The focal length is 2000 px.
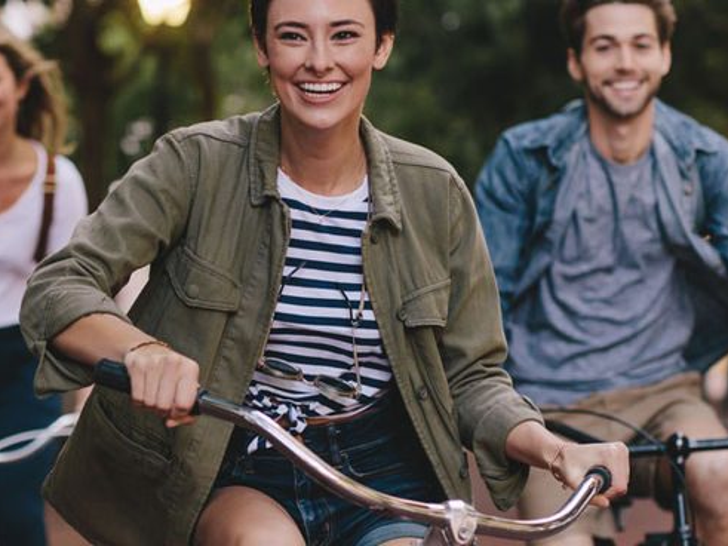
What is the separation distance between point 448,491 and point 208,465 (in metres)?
0.41

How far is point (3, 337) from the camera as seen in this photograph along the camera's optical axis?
206 inches

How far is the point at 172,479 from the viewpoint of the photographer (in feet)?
10.1

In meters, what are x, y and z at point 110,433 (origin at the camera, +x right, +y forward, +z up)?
(-0.40, 3.15, -0.25)

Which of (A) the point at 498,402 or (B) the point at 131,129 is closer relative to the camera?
(A) the point at 498,402

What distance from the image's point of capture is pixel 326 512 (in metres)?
3.20

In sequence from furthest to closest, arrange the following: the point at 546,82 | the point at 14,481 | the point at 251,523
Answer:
the point at 546,82 → the point at 14,481 → the point at 251,523

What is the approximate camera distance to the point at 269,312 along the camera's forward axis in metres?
3.12

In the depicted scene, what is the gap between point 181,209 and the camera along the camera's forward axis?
313 centimetres

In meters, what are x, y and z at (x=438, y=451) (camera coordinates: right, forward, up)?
(0.12, 3.24, -0.29)

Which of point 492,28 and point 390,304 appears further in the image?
point 492,28

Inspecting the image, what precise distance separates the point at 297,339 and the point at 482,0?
52.5ft

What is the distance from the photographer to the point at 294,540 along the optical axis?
2973 millimetres

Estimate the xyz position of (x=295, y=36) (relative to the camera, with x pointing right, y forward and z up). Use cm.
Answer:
(-11, 318, 38)

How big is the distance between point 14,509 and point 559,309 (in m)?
1.54

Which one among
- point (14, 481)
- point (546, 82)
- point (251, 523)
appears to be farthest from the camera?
point (546, 82)

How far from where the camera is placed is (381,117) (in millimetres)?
19333

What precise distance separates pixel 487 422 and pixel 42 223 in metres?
2.35

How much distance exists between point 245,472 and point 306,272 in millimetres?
334

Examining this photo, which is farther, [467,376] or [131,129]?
[131,129]

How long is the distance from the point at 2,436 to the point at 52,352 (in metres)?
2.52

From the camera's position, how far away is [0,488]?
16.7 ft

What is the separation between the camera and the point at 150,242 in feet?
9.97
